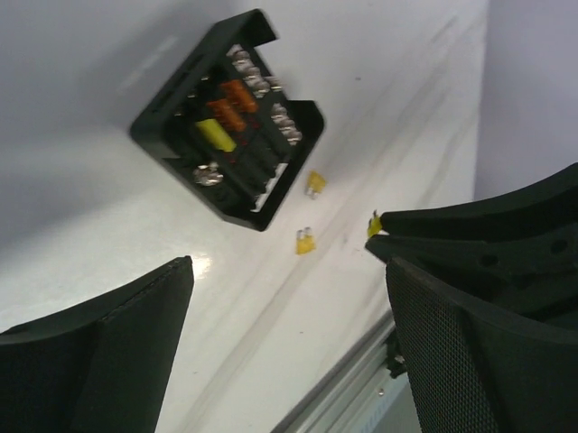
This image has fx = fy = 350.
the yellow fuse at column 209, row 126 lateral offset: 1.2 inches to the left
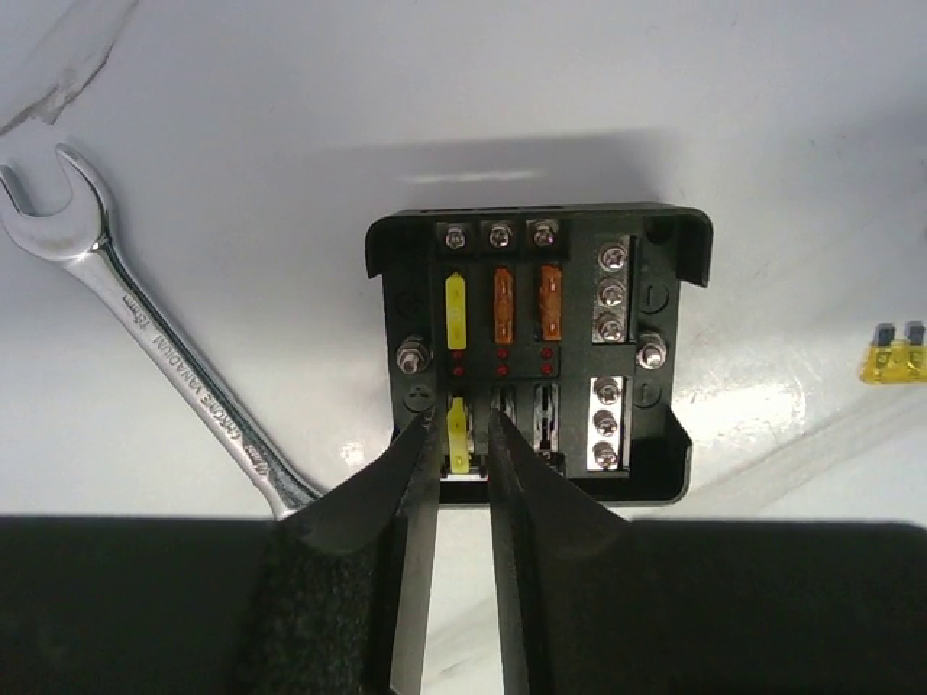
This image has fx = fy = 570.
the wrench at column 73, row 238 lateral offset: 4.6 inches to the left
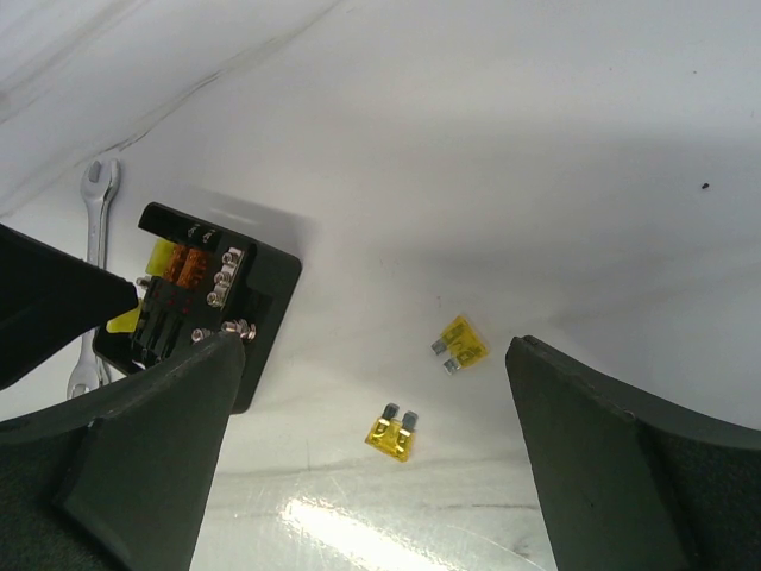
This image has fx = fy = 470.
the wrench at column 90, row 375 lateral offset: 6.8 inches to the left
